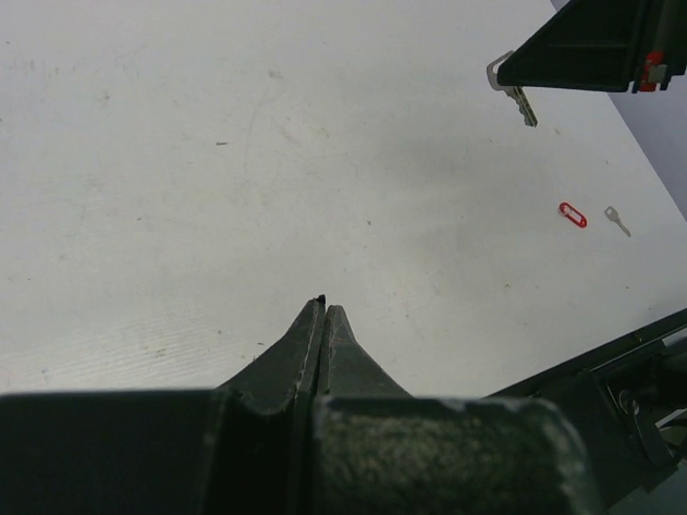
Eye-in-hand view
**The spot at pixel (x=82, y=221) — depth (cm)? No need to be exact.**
It's about 38 centimetres away.

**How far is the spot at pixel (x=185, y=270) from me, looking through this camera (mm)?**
Around 400 millimetres.

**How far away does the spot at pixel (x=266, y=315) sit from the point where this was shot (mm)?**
That's 410 millimetres.

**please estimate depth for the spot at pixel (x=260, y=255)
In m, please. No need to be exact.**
The depth is 0.43 metres.

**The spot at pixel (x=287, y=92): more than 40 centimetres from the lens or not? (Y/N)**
Y

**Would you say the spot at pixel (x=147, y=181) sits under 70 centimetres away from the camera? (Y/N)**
Y

